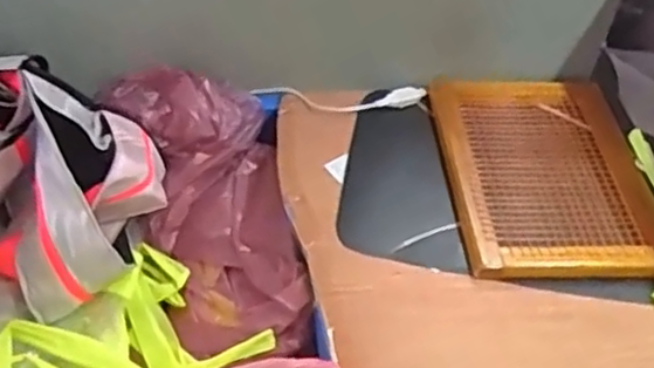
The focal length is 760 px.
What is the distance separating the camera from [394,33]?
105.2 cm

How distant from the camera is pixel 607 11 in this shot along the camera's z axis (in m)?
1.030

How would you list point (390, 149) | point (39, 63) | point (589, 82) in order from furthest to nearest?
point (589, 82) > point (390, 149) > point (39, 63)

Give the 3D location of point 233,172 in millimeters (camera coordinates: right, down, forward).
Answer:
(-121, -14, 981)

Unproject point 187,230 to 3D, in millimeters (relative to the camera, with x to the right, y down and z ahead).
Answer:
(-170, 57, 924)

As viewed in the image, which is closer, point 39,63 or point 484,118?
point 39,63

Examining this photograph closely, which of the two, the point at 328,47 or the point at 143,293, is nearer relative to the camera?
the point at 143,293

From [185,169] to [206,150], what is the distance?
3.7 cm

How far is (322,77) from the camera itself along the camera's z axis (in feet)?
3.574

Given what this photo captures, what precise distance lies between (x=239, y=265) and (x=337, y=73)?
0.341 m

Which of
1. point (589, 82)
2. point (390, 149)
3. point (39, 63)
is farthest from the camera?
point (589, 82)

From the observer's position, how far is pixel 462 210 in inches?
35.27

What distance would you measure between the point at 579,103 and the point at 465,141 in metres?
0.196

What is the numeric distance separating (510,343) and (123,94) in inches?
21.76

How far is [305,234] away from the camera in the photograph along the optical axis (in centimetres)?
88.0

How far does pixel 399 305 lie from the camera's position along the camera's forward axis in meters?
0.812

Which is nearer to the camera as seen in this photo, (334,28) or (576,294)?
(576,294)

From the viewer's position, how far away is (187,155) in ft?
3.219

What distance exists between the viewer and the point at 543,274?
0.850 m

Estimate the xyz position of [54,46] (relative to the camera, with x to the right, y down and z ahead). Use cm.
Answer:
(-34.7, -17.5, 96.0)

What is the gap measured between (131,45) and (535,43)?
0.548m

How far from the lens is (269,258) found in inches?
34.68

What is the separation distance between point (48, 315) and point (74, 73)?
0.330m
